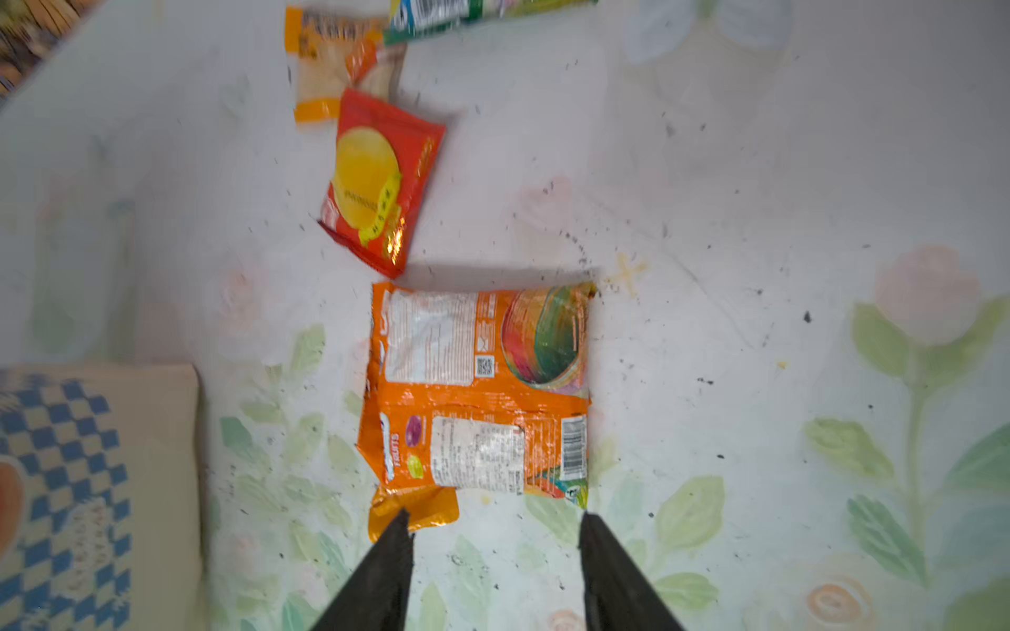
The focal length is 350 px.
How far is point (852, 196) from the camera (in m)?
0.184
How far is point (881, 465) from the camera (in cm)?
18.5
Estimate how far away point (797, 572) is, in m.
0.198
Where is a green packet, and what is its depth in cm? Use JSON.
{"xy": [429, 20], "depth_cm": 22.1}
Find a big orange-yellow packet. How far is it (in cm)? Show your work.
Location: (475, 410)
Opposite edges: (362, 411), (587, 411)
Apparent span = 587 - 362 = 225 px
Physical span ~ 15.0 cm
Depth = focal length * physical span / apparent span = 350 * 15.0 / 225 = 23.3 cm
